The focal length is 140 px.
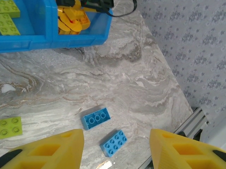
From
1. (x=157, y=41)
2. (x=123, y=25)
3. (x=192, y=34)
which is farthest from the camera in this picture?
(x=157, y=41)

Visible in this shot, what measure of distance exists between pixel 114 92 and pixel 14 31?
274mm

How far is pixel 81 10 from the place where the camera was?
0.389 meters

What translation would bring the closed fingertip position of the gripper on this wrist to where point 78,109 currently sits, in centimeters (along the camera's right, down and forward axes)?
(-8.8, 2.3, 23.5)

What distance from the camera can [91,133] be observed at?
0.325m

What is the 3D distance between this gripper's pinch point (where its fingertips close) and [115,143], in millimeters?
257

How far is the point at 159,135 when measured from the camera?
78 mm

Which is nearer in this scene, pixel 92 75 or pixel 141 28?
pixel 92 75

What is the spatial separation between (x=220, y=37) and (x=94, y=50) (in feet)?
1.587

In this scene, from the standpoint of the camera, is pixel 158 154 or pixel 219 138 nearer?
pixel 158 154

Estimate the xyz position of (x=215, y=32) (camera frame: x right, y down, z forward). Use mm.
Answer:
(390, -201, 530)

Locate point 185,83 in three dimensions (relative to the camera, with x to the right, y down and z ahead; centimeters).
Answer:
(34.2, -0.4, 66.8)

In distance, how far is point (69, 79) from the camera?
1.129 ft

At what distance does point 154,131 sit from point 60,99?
10.74 inches

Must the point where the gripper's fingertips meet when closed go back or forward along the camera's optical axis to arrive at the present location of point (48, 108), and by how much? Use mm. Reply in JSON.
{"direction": "forward", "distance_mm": 201}

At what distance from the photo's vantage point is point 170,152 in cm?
6.1

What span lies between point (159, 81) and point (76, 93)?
0.335 metres

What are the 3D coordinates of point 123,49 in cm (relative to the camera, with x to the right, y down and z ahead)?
(3.0, -12.4, 49.3)

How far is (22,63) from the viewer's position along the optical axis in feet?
0.974

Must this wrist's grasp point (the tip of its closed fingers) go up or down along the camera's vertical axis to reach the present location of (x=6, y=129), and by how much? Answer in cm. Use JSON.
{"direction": "down", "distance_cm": 4.0}

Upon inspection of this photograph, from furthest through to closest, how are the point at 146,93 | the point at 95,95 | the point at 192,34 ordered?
the point at 192,34, the point at 146,93, the point at 95,95

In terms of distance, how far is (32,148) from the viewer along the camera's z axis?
6.5cm

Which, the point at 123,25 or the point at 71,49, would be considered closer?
the point at 71,49

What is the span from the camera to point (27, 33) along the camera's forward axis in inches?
12.77

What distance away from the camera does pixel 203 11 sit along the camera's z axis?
1.776 feet

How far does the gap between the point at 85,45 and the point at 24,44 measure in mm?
145

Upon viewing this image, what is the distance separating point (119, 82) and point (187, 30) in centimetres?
41.9
